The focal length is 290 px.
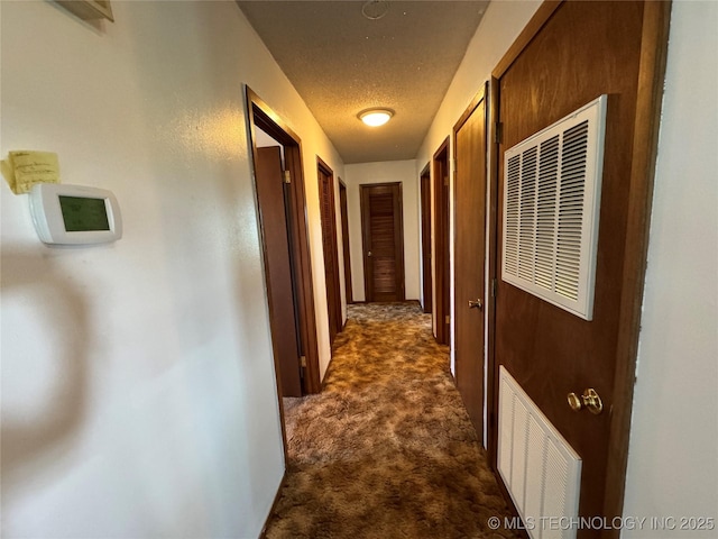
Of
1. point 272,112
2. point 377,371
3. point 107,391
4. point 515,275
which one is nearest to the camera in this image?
point 107,391

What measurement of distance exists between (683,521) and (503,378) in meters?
0.78

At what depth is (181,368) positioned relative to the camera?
877 mm

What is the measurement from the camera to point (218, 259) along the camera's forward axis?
1102mm

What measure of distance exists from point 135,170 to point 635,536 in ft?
4.92

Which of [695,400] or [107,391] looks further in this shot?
[107,391]

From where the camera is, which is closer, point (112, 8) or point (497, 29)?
point (112, 8)

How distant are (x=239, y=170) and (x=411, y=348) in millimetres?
2596

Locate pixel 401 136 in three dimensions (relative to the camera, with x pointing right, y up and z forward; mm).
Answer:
(491, 1553, 3439)

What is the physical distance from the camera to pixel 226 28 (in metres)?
1.20

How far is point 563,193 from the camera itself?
0.87 m

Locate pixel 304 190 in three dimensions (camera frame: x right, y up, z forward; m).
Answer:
(-0.43, 0.62, 2.31)

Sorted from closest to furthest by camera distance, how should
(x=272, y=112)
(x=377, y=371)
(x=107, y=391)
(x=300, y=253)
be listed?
1. (x=107, y=391)
2. (x=272, y=112)
3. (x=300, y=253)
4. (x=377, y=371)

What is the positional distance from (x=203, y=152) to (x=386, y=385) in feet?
7.24

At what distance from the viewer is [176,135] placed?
0.91 metres

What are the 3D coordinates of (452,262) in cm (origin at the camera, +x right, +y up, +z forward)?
(76, 6, 238)

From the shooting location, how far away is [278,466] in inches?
62.4

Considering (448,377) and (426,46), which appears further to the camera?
(448,377)

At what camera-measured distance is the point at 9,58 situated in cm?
51

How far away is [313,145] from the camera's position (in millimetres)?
2697

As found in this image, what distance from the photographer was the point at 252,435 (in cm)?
132

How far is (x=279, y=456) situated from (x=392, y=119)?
9.44 feet

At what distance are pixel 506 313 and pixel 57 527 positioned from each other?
4.84 ft
